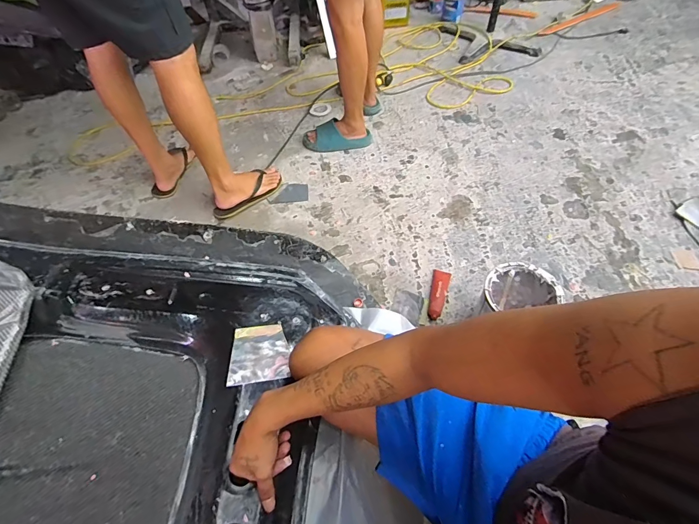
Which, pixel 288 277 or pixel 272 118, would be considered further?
pixel 272 118

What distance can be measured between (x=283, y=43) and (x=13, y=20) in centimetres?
112.4

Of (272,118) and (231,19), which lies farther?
(231,19)

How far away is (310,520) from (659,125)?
1.737 m

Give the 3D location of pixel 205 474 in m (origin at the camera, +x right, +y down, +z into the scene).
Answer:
(-0.207, 0.306, 0.538)

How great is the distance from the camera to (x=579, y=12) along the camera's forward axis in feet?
6.243

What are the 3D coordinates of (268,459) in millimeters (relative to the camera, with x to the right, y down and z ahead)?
(-108, 266, 502)

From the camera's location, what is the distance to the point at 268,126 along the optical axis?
1568mm

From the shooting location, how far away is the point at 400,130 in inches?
58.70

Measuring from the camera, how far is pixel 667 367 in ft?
0.622

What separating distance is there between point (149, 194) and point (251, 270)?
829mm

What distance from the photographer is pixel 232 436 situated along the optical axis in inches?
22.06

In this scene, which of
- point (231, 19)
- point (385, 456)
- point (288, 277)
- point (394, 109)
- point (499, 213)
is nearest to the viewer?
point (385, 456)

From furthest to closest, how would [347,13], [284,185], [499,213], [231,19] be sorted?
[231,19]
[284,185]
[499,213]
[347,13]

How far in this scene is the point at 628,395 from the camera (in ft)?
0.676

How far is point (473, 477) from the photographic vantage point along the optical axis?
18.21 inches

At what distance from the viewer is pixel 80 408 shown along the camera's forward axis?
1.968 ft

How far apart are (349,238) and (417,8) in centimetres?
160.4

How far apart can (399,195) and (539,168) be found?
509 mm

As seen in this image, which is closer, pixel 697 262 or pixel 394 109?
pixel 697 262

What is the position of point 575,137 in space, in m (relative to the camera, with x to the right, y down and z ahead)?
(0.850, -0.469, 1.405)

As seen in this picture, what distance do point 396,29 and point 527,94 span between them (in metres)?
0.808

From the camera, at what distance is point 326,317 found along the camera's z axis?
726 mm
